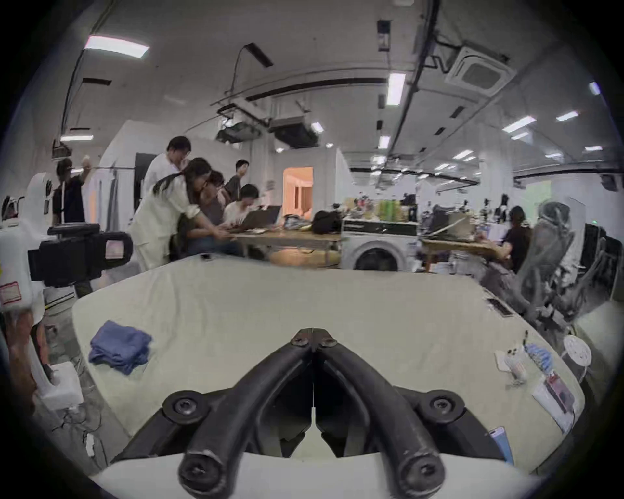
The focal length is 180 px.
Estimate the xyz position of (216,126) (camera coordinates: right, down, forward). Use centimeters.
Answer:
(-319.1, -415.0, 477.1)

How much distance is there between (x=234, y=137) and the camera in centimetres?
509.0

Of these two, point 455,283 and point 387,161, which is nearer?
point 455,283

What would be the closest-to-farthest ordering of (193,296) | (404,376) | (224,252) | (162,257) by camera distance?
1. (404,376)
2. (193,296)
3. (162,257)
4. (224,252)

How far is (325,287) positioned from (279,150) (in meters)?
6.563

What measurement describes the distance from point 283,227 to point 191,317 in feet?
3.781

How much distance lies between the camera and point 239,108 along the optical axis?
3.526 m

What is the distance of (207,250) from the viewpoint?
1516 mm

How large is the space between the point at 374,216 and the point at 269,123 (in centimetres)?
554.2

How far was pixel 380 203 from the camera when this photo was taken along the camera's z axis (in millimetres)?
1282

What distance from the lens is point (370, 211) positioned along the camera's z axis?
1.579 meters

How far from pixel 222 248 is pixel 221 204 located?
0.493 meters

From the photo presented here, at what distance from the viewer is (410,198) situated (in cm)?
750.9

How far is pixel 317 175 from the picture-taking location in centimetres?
607.1

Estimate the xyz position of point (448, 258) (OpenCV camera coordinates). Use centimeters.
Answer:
(163.9, 10.2, 183.8)

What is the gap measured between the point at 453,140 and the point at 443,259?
302.71 inches

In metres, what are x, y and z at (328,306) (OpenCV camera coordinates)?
(0.062, 0.211, 0.668)

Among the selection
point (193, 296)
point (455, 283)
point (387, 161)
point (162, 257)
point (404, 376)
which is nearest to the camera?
point (404, 376)

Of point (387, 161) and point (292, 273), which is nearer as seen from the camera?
point (292, 273)

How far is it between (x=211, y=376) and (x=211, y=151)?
235.52 inches

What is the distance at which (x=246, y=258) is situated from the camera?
4.211 ft

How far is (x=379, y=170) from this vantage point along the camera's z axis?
7.368 meters

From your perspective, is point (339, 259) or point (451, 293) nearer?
point (451, 293)
